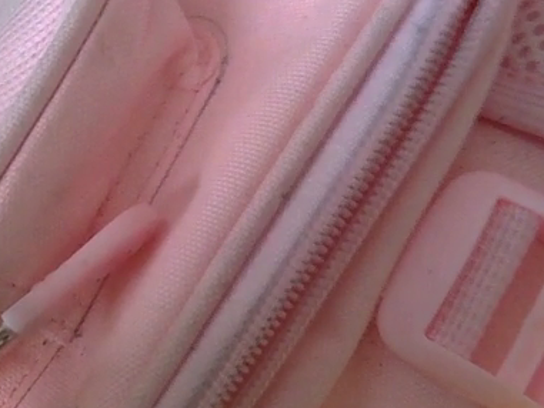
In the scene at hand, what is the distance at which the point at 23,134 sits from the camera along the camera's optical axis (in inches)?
3.69

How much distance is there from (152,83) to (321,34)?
3.5 cm

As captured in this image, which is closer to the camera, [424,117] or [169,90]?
[424,117]

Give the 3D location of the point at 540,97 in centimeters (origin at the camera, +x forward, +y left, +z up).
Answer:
(10.1, -4.4, 1.7)

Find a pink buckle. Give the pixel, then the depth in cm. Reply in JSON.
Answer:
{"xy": [510, 301], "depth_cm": 9.4}

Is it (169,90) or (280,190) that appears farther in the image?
(169,90)

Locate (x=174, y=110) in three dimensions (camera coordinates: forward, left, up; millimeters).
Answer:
(113, 19, 19)

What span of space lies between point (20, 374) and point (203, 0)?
0.084 m

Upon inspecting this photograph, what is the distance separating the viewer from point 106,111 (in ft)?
0.339

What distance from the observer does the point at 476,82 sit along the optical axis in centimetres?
9.4

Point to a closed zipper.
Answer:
[324, 284]

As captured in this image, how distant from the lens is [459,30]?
0.298 feet

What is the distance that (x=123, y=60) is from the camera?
0.104 m

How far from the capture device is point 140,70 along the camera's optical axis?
4.23 inches

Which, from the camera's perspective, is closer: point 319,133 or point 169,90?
point 319,133

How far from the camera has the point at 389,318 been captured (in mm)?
96

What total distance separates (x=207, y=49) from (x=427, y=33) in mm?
45

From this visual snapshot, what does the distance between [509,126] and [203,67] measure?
0.057 m

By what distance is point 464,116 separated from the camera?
0.094m
